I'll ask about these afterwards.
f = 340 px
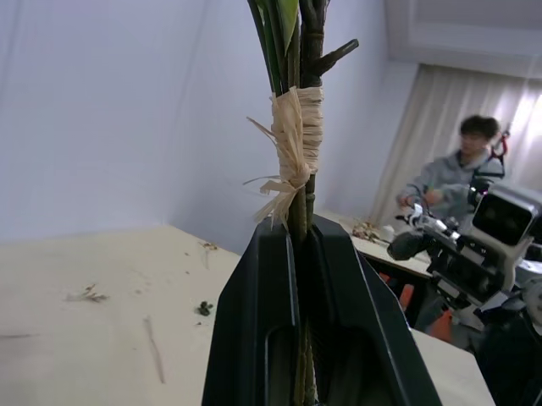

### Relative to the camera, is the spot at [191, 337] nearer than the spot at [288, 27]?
No

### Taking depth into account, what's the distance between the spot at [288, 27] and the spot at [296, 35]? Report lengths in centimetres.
0.3 cm

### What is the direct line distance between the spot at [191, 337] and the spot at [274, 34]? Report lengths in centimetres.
42.6 cm

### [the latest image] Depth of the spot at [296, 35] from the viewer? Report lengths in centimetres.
7.6 cm

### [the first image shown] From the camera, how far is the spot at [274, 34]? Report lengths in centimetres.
7.6 cm

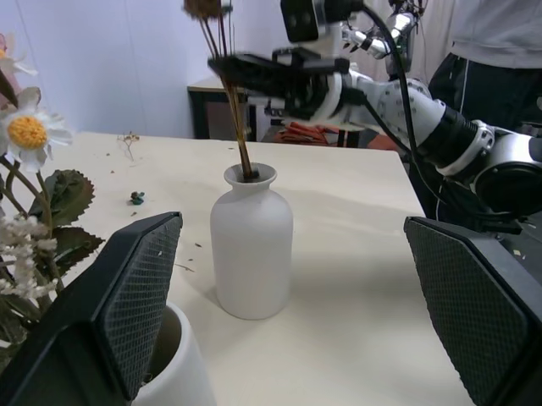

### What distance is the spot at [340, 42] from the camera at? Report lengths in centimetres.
31.8 cm

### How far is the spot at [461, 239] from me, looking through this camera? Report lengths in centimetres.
7.8 cm

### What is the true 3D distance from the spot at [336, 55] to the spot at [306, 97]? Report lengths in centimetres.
4.8 cm

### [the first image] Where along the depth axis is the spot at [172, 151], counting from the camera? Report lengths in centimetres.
80.9 cm

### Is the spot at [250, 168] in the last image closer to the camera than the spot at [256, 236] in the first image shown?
No

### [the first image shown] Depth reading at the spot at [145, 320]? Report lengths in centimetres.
43.0 cm

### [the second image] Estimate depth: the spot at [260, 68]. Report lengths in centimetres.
28.4 cm

